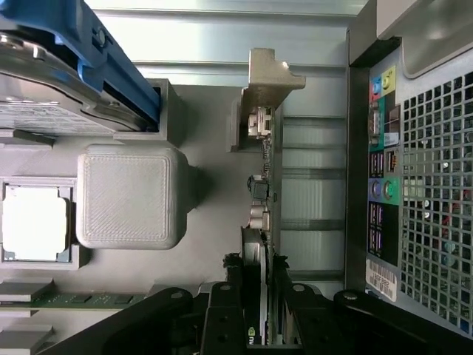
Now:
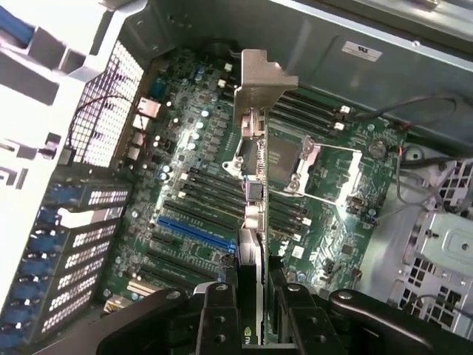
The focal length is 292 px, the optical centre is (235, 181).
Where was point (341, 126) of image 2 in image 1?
out of view
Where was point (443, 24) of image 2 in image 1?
out of view
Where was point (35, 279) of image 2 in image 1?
out of view
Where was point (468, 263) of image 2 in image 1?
out of view
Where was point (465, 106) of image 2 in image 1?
out of view
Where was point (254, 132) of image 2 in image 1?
moved
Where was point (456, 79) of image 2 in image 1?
out of view
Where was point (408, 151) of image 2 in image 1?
out of view
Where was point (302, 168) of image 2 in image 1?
out of view
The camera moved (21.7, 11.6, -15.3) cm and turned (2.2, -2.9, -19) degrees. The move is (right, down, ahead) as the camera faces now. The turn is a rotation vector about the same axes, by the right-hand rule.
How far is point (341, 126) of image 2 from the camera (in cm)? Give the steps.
In image 1: out of view, so can't triangulate
Estimated depth ≈ 32.9 cm
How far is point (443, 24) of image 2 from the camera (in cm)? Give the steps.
In image 1: out of view, so can't triangulate
Estimated depth ≈ 20.1 cm
